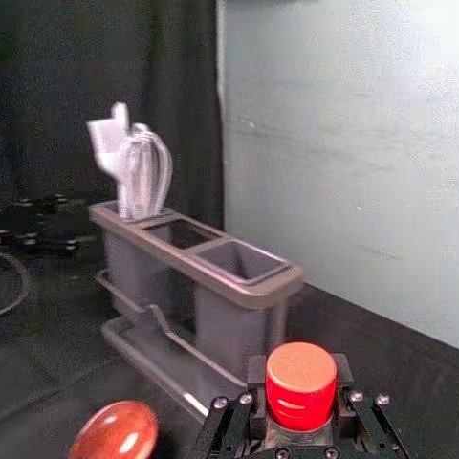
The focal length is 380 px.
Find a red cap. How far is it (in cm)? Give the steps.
Location: (300, 385)
Edge pixels: (298, 430), (303, 342)
Apparent size = √((303 − 298)² + (430 − 342)²) = 88 px
Physical size ≈ 3.0 cm
Distance from the camera = focal length × physical size / apparent size = 380 × 3.0 / 88 = 13.0 cm
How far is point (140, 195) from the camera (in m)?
0.375
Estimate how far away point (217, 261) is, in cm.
31.5
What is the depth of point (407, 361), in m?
0.442
